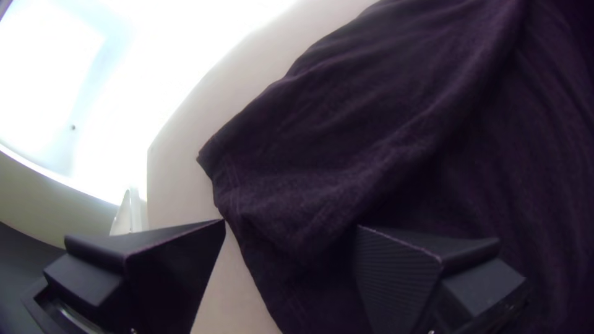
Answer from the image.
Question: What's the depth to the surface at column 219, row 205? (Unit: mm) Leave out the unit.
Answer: 171

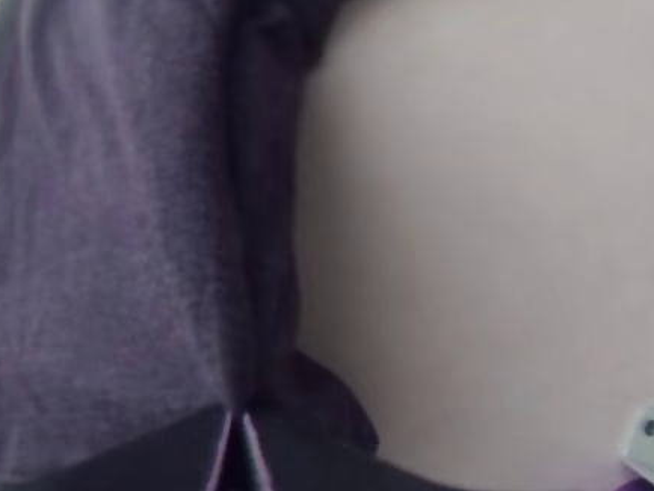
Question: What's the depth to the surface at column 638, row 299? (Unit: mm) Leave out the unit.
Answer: 208

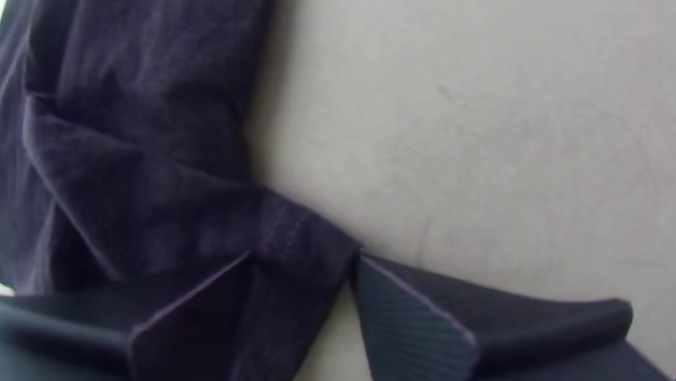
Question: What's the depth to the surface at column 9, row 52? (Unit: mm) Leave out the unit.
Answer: 149

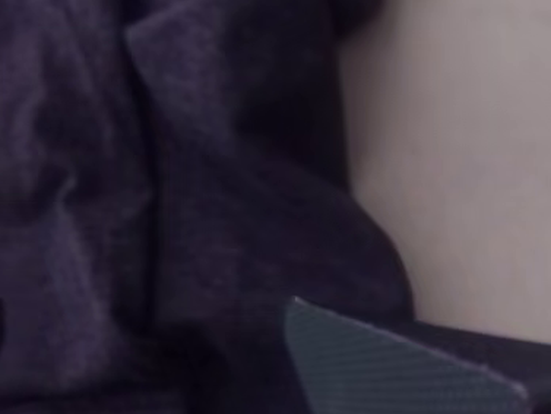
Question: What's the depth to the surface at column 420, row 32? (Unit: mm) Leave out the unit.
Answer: 177

